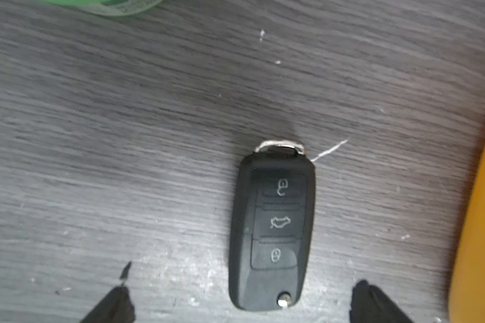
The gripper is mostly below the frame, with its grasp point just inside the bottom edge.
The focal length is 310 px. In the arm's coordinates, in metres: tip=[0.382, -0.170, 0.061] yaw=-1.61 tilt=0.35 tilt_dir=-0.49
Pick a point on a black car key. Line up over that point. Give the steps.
Black car key: at (272, 216)
Going straight down, the gripper lands at: (224, 244)
Offset right in the image ≈ 0.018 m
Offset up in the image ≈ 0.014 m
Image right, in the arm's axes = (cos(yaw), sin(yaw)) = (cos(-1.61), sin(-1.61)) = (-0.039, -0.999)
Image up, in the arm's axes = (-sin(yaw), cos(yaw)) = (0.999, -0.039)
Move = offset right × image right + offset up × image up = 0.018 × (-0.039, -0.999) + 0.014 × (0.999, -0.039) = (0.013, -0.019) m
New position = tip + move = (0.382, -0.170) + (0.013, -0.019) = (0.395, -0.189) m
Distance to move = √(0.013² + (-0.019)²) = 0.023 m
Lined up before moving (within 0.02 m)? 0.023 ≥ 0.02, so no
